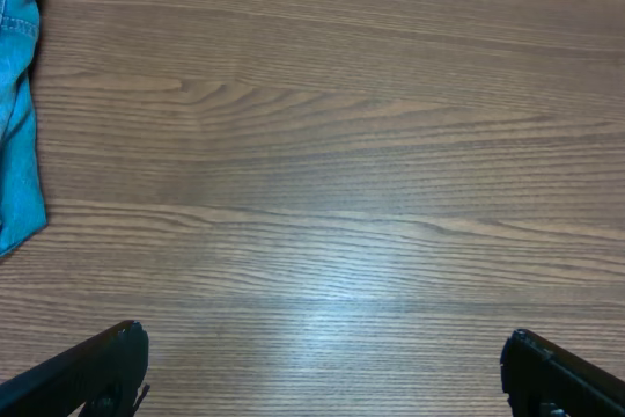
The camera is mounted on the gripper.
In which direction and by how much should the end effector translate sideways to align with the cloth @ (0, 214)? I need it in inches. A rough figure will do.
Left 9 in

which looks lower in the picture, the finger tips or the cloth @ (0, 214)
The finger tips

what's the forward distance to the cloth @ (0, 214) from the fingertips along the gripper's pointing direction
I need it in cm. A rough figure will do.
Approx. 16 cm

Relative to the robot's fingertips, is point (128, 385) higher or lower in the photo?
Lower

